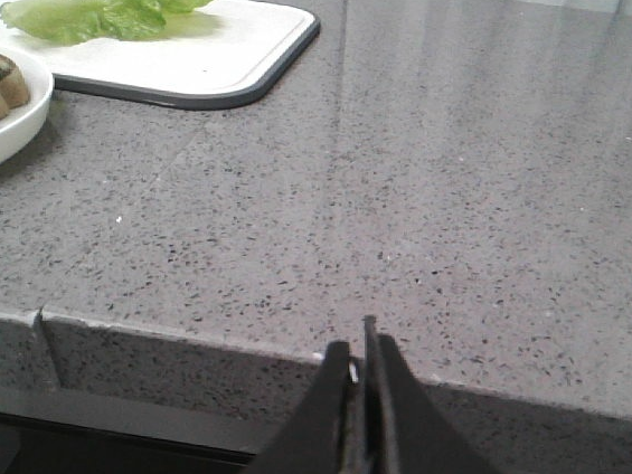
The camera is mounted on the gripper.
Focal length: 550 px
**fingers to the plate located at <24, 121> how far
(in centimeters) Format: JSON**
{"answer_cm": 22.2}

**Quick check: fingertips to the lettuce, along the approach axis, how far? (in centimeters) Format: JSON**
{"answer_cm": 34.1}

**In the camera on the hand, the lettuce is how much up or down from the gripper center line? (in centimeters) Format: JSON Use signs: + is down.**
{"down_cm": -7.6}

